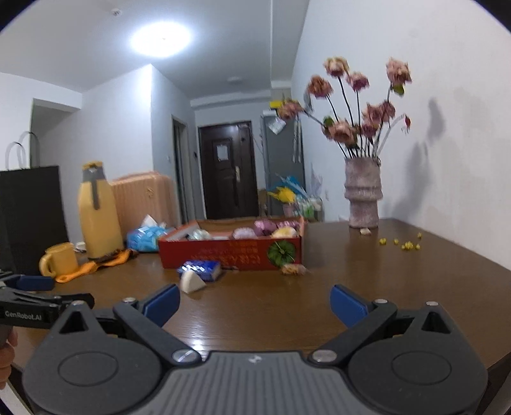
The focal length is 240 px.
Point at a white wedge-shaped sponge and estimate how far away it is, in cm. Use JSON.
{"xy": [192, 282], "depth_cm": 40.9}
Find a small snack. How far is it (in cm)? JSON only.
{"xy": [290, 268], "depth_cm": 45.0}
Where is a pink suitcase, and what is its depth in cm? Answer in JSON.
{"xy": [141, 195], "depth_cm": 74.7}
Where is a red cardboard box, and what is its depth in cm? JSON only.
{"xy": [263, 252], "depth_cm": 47.1}
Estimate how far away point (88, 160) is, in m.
2.762
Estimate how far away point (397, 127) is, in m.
0.739
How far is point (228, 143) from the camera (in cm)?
478.6
